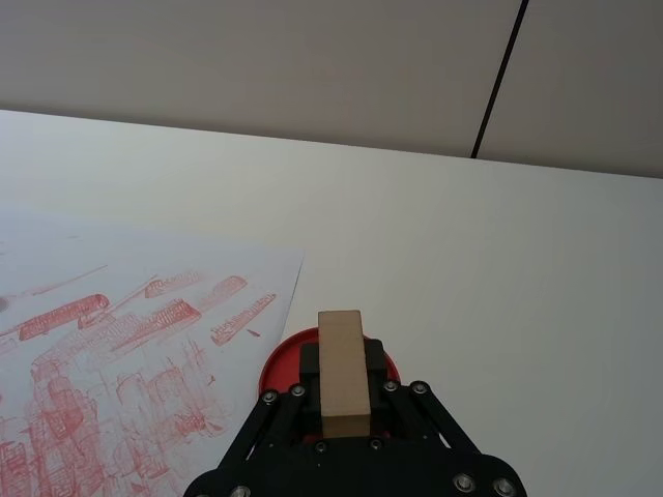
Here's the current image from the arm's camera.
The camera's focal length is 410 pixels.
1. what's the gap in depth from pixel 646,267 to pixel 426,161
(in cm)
6.5 centimeters
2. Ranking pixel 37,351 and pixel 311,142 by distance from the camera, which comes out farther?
pixel 311,142
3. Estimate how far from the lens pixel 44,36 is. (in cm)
32.8 centimeters
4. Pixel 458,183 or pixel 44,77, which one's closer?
pixel 458,183
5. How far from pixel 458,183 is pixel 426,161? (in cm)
3.4 centimeters
